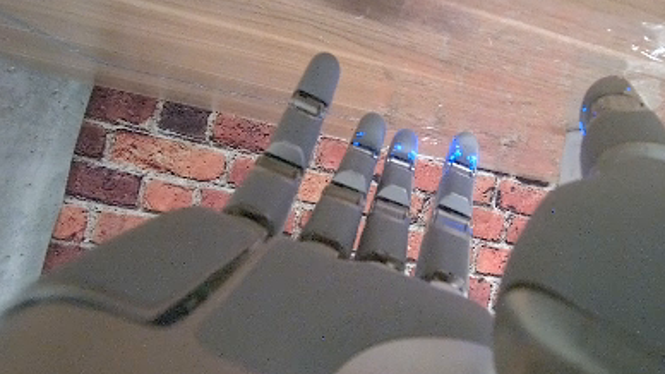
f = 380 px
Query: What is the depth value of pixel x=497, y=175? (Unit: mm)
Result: That's 778 mm.
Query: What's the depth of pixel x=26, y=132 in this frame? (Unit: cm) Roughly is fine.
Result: Depth: 79 cm.
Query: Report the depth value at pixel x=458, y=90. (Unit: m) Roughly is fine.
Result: Roughly 0.29 m.
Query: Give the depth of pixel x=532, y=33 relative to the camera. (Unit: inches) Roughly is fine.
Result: About 7 in from the camera.
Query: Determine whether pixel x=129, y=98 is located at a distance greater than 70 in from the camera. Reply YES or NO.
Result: NO
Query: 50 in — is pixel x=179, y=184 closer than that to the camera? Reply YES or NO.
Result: YES
